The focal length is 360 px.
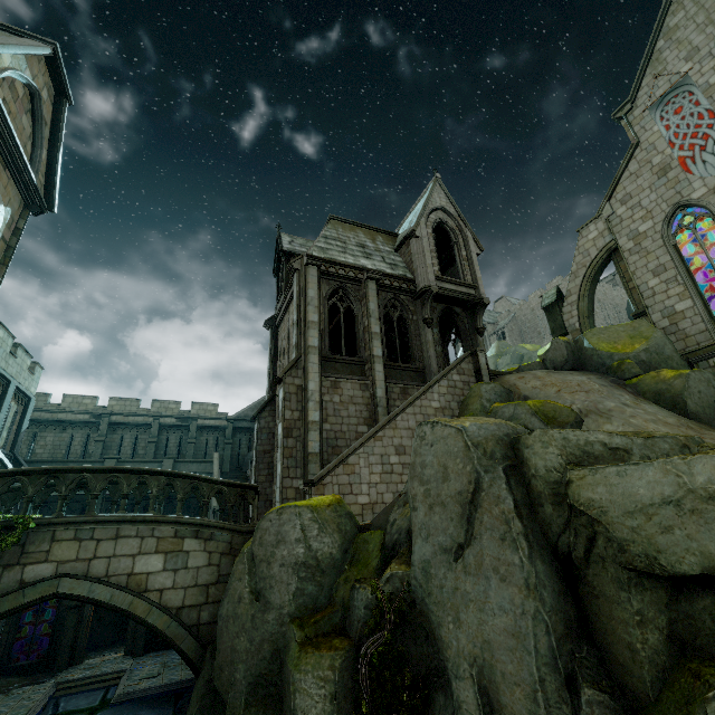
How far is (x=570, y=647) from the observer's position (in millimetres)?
5047

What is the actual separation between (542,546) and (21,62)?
21.2 metres

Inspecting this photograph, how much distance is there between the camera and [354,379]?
16859 mm

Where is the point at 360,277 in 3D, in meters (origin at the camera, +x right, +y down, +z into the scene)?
(0.15, -4.33, 19.36)

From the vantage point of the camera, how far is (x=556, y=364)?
1669 centimetres

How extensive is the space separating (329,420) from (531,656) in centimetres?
1127

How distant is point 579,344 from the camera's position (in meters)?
17.3

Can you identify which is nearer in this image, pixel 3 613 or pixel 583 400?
pixel 3 613

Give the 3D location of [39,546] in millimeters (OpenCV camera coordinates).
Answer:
(-7418, 4420, 8344)

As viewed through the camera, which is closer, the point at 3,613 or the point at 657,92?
the point at 3,613

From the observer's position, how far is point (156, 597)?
29.0 feet

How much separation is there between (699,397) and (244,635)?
15.5m

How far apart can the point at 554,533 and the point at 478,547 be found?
3.99ft

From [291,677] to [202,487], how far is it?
554 centimetres

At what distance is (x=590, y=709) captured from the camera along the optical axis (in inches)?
180

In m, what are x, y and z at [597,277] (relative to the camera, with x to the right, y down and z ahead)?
(13.79, -4.60, 20.58)

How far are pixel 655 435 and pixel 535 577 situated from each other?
3.08 meters

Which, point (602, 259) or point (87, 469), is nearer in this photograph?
point (87, 469)

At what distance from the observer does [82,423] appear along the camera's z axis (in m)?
27.4

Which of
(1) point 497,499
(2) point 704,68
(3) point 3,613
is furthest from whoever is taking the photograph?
(2) point 704,68

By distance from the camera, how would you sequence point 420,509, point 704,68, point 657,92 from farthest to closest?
point 657,92 > point 704,68 > point 420,509

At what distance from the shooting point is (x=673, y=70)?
17.9 m

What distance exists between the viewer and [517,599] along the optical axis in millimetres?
5301
